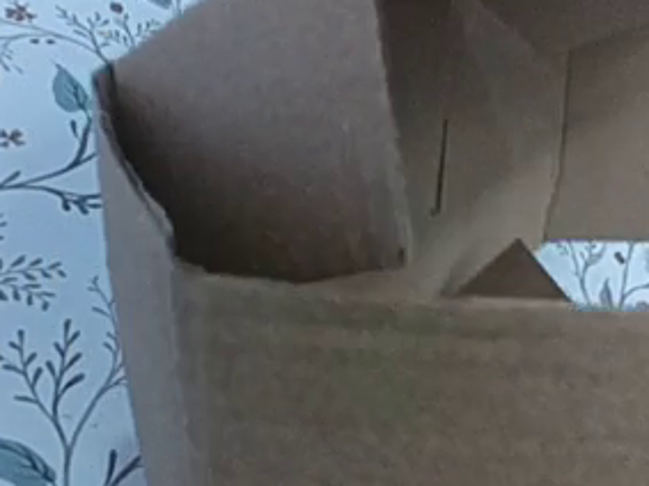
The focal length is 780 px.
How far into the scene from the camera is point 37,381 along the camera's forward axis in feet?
0.638

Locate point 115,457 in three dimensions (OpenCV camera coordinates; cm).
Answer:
(-5.3, 5.4, 18.8)

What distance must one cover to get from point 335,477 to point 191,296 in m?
0.025

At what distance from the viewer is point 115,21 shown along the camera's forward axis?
13.11 inches

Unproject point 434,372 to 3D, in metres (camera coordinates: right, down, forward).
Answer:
(0.010, 0.012, 0.072)

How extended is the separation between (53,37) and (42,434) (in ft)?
0.616

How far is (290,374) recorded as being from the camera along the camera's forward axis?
0.244 ft

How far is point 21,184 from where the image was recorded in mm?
243

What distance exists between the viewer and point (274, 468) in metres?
0.080

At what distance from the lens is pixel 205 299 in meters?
0.072

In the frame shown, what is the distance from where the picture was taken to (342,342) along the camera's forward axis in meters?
0.072

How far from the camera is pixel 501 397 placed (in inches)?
2.86

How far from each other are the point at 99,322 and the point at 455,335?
16.5cm

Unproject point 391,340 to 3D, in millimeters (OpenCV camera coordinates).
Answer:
(6, 9, 71)

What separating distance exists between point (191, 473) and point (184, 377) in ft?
0.046

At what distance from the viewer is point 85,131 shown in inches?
10.74
